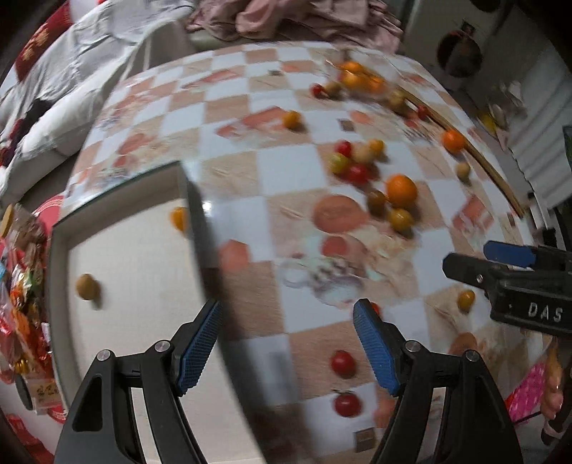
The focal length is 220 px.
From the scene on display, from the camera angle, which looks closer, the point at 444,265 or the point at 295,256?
the point at 444,265

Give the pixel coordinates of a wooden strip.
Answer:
[493, 171]

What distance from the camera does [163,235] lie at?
19.2 centimetres

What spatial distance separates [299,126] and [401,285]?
0.217 meters

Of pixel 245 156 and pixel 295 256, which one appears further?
pixel 245 156

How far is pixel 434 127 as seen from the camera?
0.270 m

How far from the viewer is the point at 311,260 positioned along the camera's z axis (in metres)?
0.191

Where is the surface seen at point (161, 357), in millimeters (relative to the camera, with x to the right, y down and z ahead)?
(-47, 42, 64)

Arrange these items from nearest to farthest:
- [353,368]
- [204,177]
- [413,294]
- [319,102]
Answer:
[353,368] → [413,294] → [204,177] → [319,102]

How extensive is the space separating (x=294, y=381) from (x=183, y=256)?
0.481 feet

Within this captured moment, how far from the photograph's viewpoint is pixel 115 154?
9.21 inches

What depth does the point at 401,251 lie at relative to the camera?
0.197 metres

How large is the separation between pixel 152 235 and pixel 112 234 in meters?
0.062

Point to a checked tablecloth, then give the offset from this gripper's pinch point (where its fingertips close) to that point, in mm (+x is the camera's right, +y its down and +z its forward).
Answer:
(293, 171), offset (6, -110, 92)

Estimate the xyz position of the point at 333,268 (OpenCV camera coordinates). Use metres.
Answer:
(0.039, 0.022, 0.190)

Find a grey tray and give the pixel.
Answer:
[195,214]

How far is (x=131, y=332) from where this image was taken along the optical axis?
15.5 cm

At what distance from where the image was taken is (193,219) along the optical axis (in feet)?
0.619

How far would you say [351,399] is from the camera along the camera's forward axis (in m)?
0.137

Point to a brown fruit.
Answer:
[87,286]

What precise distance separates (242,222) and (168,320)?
0.112 metres
